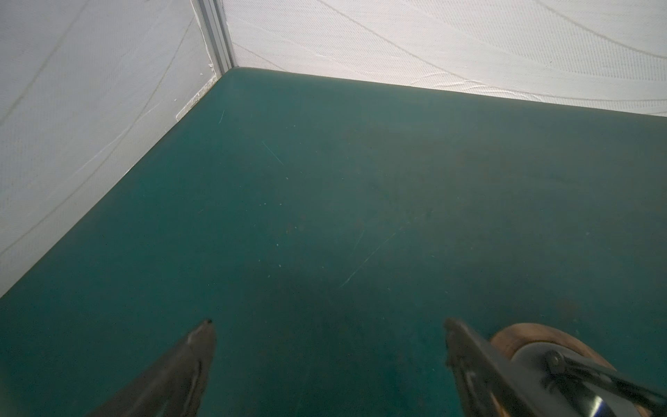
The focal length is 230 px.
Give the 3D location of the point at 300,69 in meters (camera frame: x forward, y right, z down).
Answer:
(0.387, -0.050, -0.207)

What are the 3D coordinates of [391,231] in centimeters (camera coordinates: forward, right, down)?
(20.2, 5.2, 2.3)

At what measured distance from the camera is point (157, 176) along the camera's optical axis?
0.243 metres

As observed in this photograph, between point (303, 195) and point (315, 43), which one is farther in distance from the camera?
point (315, 43)

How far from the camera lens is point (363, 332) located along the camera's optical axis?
15.5 cm

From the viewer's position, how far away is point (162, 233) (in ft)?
0.654

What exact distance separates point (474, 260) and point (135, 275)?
0.263 meters

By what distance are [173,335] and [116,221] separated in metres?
0.122

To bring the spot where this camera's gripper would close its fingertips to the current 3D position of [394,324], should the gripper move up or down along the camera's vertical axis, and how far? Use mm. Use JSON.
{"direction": "down", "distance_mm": 25}

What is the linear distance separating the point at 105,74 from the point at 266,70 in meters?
0.215

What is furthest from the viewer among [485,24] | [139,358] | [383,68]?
[383,68]

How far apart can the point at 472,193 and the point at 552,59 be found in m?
0.248

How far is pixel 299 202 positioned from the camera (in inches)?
8.72

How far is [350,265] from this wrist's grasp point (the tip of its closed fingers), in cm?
9.1

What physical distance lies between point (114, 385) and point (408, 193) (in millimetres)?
249

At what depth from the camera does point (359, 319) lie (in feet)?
0.525

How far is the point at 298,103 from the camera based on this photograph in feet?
1.099

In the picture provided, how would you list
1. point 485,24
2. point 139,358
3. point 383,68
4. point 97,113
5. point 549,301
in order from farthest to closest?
point 383,68 > point 485,24 > point 97,113 > point 549,301 > point 139,358

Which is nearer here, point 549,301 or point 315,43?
point 549,301

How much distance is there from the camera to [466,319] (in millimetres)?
160

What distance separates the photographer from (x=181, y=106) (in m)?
0.347

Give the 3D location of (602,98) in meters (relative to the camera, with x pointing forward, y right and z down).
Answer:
(0.336, 0.391, -0.142)

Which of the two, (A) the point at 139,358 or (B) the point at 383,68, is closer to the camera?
(A) the point at 139,358

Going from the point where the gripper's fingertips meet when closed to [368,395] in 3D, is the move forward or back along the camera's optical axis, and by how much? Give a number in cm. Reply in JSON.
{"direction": "forward", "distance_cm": 4.1}

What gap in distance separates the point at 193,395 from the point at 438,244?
18.1 cm

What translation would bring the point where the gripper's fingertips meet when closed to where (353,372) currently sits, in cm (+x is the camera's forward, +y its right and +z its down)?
(4.8, 1.4, 4.5)

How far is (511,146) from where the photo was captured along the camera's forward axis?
0.275m
